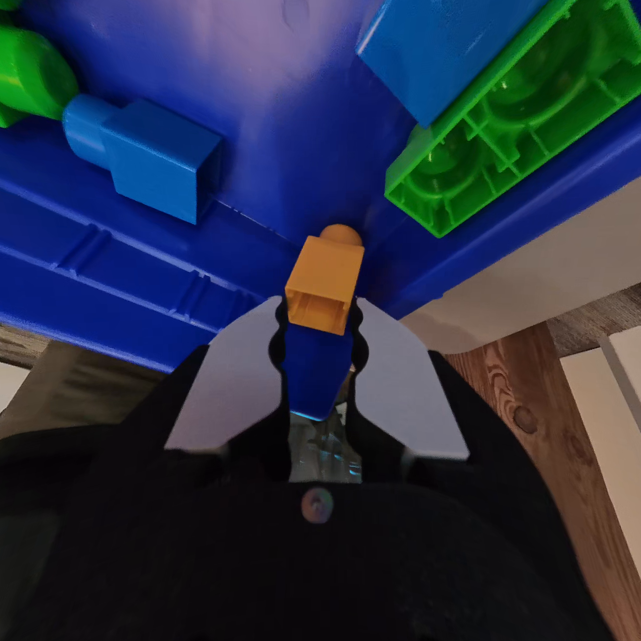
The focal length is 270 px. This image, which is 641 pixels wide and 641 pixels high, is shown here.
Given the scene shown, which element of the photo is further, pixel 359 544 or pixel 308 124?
pixel 308 124

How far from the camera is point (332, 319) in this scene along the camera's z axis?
145 mm

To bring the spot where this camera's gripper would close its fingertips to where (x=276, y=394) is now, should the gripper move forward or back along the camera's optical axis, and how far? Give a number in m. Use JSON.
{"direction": "back", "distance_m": 0.068}

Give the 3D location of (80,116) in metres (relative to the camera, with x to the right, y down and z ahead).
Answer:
(-0.097, -0.083, 0.109)

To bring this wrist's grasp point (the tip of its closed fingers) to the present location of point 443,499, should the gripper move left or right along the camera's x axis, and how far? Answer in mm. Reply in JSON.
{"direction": "right", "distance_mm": 24}

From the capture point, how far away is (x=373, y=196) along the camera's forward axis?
0.141 metres

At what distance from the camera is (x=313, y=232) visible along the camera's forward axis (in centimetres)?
16.6

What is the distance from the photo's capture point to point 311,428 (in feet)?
6.266

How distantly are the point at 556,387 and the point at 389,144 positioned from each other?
43.4 centimetres

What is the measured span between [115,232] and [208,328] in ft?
0.201

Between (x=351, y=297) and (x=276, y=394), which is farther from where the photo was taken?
(x=351, y=297)

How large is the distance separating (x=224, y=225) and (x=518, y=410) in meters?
0.363

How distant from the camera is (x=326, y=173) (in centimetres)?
13.6

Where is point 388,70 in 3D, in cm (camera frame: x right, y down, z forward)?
(2.0, -7.2, 7.8)

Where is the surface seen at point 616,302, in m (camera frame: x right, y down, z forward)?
(1.262, -0.075, 1.148)

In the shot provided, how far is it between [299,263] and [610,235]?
6.54 inches

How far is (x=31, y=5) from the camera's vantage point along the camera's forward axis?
10.3 cm

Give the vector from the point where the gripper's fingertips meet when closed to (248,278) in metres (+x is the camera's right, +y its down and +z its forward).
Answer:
(-0.040, -0.014, 0.007)

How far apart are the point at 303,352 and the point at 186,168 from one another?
10.1 centimetres

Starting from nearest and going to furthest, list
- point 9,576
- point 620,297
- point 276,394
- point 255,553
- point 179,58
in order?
point 255,553
point 276,394
point 179,58
point 9,576
point 620,297

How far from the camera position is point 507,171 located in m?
0.092

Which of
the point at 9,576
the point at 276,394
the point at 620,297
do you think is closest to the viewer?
the point at 276,394

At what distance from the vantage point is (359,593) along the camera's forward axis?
0.040 metres

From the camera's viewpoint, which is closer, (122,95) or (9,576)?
(122,95)

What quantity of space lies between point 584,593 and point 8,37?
0.215 meters

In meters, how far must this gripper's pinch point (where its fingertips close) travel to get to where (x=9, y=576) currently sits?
0.370

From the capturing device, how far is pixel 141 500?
5.3 centimetres
